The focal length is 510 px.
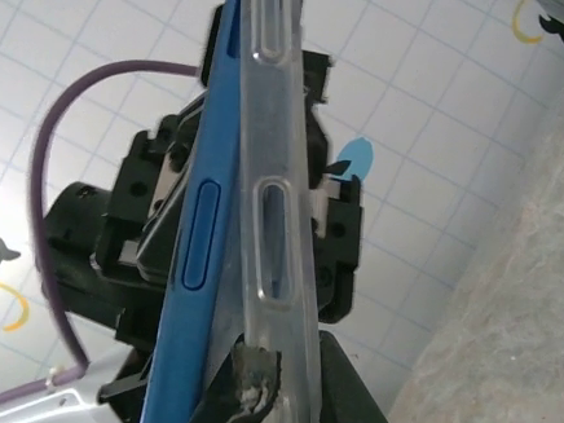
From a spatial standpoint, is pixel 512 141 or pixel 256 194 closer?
pixel 256 194

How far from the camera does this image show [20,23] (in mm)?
677

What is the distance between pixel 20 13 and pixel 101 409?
23.74 inches

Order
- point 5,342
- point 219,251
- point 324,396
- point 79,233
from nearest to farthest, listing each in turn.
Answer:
point 324,396
point 219,251
point 79,233
point 5,342

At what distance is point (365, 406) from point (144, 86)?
694mm

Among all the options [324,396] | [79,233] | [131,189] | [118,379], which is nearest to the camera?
[324,396]

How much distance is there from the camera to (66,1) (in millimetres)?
681

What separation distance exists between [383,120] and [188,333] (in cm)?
68.2

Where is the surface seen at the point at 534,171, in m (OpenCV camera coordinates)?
(0.321, -0.051, 0.640)

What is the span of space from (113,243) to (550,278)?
468 mm

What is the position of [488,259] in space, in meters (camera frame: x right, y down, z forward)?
(0.260, 0.060, 0.645)

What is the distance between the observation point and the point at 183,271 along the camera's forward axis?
92 mm

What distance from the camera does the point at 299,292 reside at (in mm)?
76

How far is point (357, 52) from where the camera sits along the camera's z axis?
28.45 inches

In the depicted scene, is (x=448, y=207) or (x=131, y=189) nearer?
(x=131, y=189)

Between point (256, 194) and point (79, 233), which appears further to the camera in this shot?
point (79, 233)

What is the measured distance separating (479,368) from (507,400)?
0.221 feet

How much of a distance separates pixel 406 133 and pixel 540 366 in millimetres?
372

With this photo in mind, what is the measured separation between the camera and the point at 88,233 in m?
0.26

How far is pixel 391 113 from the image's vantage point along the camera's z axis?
2.406ft

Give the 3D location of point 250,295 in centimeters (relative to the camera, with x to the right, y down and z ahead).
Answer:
(-0.5, 1.2, 7.6)

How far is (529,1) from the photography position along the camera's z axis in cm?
74.0

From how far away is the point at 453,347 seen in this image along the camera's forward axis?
0.62 metres
